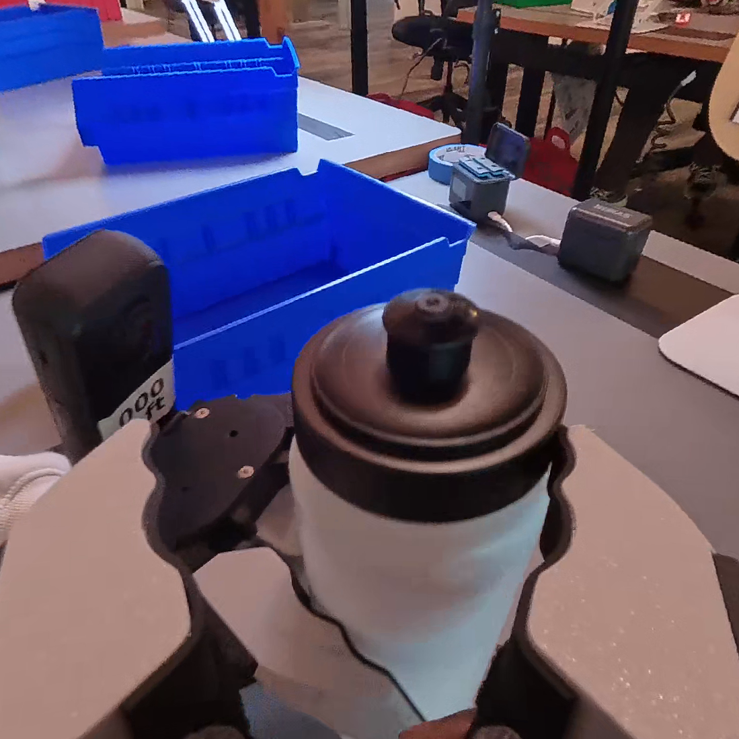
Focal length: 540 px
### how far away is the surface at 379,251 from the camera in this shot
(A) 22 inches
(B) 14 inches
A

### how far away is the surface at 276,713 from the camera in this shot
(A) 5 inches
(B) 10 inches
B

### how far away is the surface at 201,674 from the camera in this shot
(Unit: inches)
3 inches

### how far away is the surface at 336,69 from the camera in this shot
(A) 178 inches
(B) 88 inches
(C) 360 inches
A

